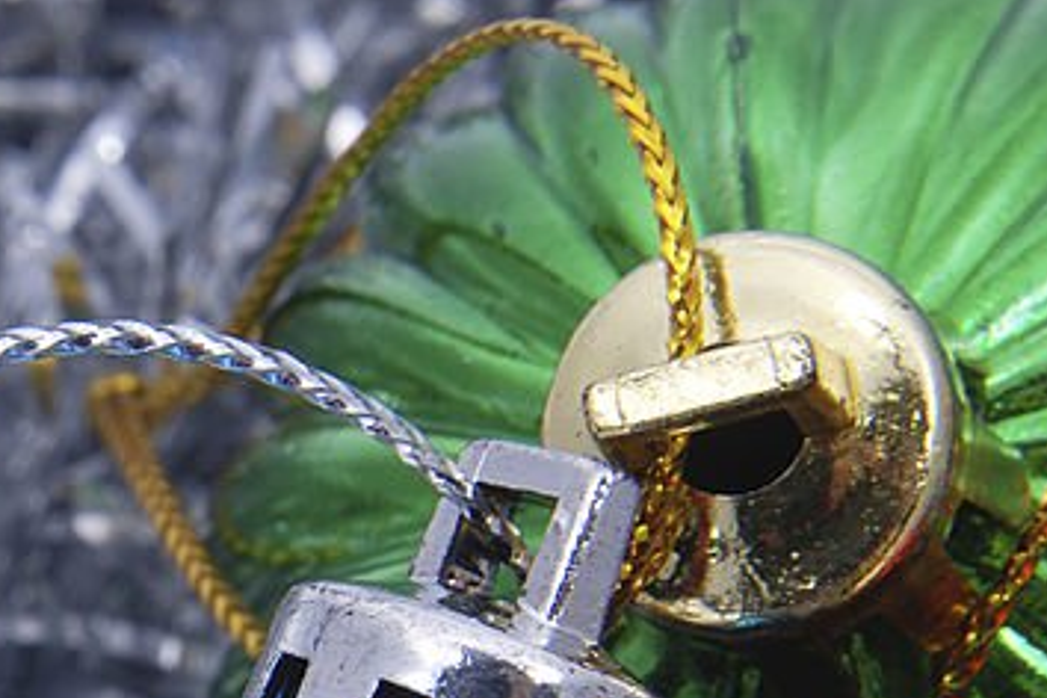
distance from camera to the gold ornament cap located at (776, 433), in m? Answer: 0.114
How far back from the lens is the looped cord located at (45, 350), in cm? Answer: 11.5
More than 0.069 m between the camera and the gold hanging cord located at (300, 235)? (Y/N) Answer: Y
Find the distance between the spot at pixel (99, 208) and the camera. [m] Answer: 0.160
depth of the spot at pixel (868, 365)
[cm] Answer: 11.3
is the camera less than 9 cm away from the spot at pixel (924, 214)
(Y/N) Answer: N
